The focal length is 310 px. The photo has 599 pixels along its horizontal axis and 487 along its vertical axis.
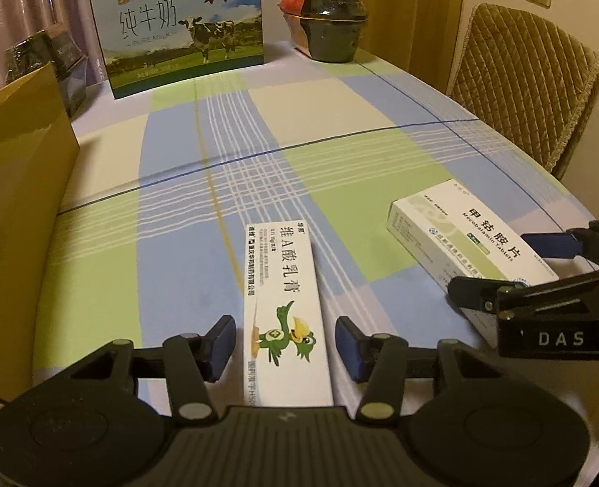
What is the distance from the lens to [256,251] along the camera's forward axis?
170 mm

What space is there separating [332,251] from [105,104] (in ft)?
1.541

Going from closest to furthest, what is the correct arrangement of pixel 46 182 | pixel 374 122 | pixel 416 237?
pixel 416 237
pixel 46 182
pixel 374 122

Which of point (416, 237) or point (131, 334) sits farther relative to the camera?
point (416, 237)

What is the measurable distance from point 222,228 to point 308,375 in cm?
13.9

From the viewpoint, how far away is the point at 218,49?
0.438 m

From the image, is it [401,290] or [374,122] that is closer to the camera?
[401,290]

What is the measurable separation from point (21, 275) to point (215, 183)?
184 mm

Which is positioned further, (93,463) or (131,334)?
(131,334)

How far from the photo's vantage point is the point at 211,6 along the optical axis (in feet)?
1.231

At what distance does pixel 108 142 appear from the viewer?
32.7 centimetres

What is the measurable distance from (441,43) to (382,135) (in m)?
0.766

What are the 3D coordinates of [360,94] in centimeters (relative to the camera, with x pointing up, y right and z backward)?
(21.0, 8.8, -39.9)

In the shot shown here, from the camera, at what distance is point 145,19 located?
1.135ft

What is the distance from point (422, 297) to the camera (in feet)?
0.615

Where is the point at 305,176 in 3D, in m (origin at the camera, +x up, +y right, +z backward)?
(0.059, 0.006, -0.271)

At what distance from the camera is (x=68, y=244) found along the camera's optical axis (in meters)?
0.216

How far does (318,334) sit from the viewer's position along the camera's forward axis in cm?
13.7

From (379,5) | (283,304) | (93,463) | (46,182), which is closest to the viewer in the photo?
(93,463)

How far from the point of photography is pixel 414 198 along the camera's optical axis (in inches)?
8.45

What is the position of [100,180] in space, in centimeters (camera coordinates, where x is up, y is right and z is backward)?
(6.7, -20.8, -27.4)

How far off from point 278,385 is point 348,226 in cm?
13.8

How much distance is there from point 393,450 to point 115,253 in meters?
0.231
